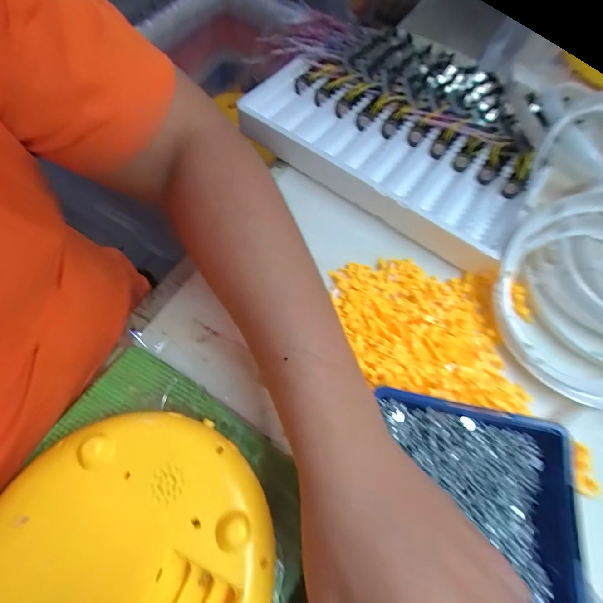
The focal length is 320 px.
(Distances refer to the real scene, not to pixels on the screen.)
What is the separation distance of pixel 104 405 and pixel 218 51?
952 mm

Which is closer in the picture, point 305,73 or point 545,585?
point 545,585

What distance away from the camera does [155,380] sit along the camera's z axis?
26.7 cm

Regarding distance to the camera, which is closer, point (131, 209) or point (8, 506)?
point (8, 506)

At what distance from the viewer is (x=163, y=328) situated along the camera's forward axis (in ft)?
0.990

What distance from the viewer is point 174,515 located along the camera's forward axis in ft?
0.644

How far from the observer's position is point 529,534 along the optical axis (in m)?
0.217

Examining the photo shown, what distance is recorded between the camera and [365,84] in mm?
420

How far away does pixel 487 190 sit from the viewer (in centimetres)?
38.7

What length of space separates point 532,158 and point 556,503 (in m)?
0.333

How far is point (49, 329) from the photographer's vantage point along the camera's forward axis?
0.231m

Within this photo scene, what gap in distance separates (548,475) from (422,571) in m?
0.149

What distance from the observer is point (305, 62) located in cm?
43.7

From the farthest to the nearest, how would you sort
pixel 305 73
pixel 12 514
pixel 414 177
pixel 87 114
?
pixel 305 73 → pixel 414 177 → pixel 12 514 → pixel 87 114

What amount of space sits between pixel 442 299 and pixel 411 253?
0.069 meters

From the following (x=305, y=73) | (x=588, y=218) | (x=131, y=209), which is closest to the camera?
(x=588, y=218)

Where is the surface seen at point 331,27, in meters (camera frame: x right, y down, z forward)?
(0.043, -0.386, 0.453)

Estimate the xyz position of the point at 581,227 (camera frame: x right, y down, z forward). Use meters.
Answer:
(0.284, -0.075, 0.324)

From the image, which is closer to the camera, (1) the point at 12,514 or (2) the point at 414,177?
(1) the point at 12,514

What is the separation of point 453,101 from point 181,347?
0.429 meters

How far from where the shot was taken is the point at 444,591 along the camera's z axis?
0.133 meters

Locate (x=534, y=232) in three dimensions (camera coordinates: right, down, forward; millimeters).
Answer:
(237, -71, 327)

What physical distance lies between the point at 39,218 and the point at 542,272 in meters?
0.443
